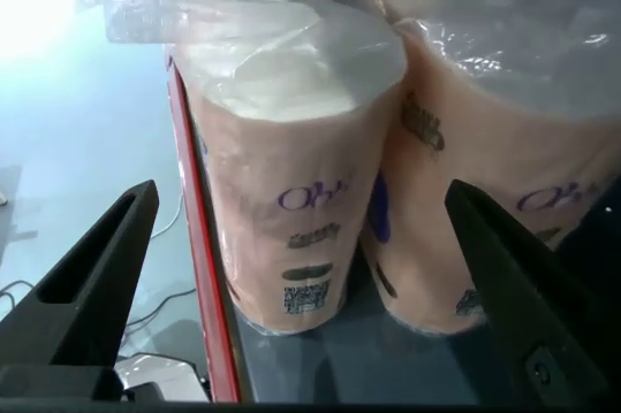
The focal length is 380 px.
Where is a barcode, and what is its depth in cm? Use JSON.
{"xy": [307, 297], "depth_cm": 21.8}
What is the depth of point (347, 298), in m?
0.27
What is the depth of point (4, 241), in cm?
147.8
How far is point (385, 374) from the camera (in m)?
0.24
